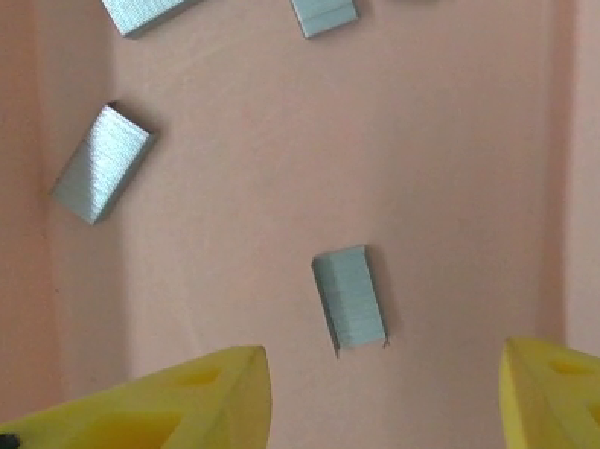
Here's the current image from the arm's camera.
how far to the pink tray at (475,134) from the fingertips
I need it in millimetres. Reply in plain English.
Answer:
Straight-line range from the fingertips to the pink tray at (475,134): 60 mm.
